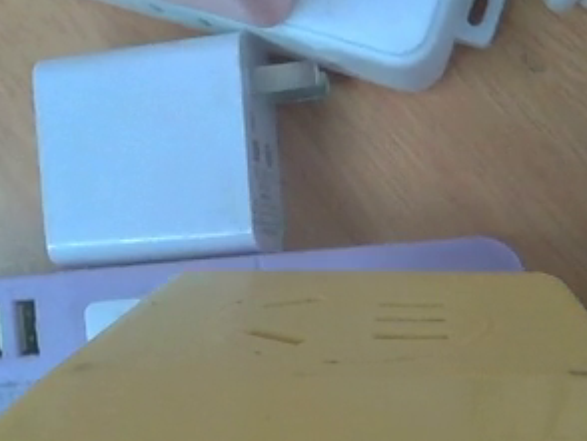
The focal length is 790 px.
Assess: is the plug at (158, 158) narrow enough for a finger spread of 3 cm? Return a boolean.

false

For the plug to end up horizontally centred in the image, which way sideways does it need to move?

right

